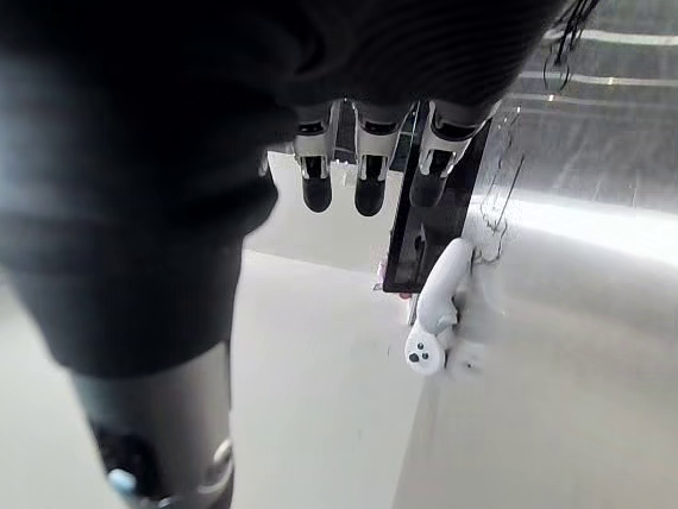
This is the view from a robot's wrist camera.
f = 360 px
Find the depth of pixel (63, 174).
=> 4.6 cm
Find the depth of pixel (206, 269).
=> 5.8 cm
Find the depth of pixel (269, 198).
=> 6.1 cm
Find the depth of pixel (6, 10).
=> 3.8 cm
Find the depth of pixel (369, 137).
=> 16.4 cm
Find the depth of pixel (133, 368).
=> 5.9 cm
